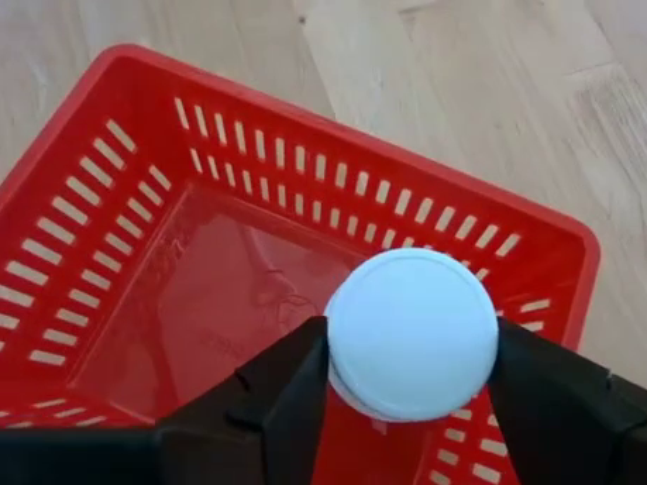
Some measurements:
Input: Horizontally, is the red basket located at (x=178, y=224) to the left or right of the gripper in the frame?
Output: left
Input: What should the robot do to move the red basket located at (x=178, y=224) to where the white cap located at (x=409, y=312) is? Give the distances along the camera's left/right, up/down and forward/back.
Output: 0.079 m right, then 0.024 m down, then 0.076 m back
